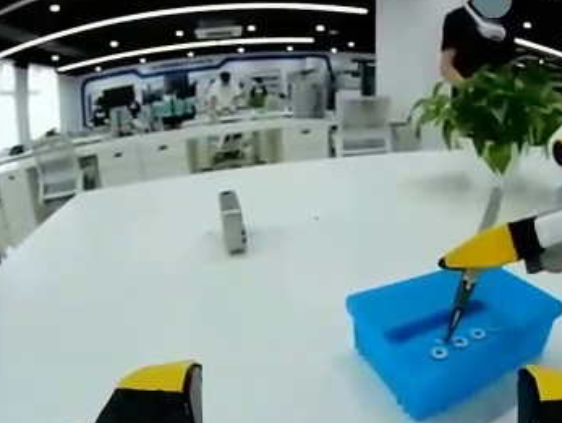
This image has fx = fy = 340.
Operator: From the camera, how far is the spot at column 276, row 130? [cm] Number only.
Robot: 293.2
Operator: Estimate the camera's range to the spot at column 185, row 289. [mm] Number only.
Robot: 431
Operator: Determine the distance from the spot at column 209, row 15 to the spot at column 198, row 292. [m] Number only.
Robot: 5.529
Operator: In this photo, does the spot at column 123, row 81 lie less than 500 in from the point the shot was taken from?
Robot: yes
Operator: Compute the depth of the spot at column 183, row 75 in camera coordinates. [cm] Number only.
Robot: 520.0
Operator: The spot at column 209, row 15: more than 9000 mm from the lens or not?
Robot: no
